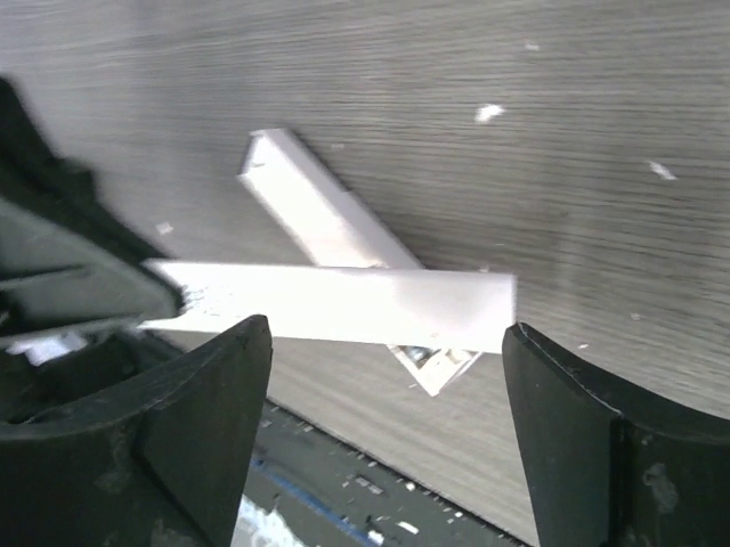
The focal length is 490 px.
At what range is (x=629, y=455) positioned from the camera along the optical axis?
6.8cm

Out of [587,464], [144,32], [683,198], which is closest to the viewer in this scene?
[587,464]

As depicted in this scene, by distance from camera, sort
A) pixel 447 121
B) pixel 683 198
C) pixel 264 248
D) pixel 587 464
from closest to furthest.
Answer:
pixel 587 464 < pixel 683 198 < pixel 447 121 < pixel 264 248

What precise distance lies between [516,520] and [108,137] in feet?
1.304

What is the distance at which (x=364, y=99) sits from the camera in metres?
0.224

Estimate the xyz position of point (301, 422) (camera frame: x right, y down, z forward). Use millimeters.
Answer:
(-41, 97, 325)

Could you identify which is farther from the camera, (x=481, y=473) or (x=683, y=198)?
(x=481, y=473)

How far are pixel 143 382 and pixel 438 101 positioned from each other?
15.5 centimetres

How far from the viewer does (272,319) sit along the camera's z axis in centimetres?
18.1

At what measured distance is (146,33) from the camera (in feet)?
1.087

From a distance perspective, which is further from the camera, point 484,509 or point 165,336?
point 165,336

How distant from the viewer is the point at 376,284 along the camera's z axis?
169 millimetres

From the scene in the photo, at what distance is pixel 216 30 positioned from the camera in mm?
282

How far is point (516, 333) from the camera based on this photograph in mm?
132

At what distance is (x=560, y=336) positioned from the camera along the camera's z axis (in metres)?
0.189

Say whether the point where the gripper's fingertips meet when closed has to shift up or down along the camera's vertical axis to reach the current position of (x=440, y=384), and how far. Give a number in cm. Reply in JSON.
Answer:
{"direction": "down", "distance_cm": 3.0}

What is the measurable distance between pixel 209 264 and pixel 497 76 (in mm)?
128

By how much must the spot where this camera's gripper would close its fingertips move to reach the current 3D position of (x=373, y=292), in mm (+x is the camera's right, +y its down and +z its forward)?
(-3, -11, 21)

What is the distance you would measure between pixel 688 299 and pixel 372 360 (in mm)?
154

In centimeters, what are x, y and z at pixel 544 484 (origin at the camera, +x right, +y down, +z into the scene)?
(4.0, 4.7, 10.6)

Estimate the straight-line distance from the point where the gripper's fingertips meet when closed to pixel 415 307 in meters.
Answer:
0.022

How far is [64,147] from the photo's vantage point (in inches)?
18.55

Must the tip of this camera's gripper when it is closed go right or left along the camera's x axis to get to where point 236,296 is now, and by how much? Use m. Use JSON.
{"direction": "left", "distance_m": 0.053}

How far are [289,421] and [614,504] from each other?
28.2 cm

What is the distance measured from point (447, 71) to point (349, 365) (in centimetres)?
16.2

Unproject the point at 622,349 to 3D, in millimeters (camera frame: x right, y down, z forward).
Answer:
(94, 28, 174)

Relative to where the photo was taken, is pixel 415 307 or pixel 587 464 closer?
pixel 587 464
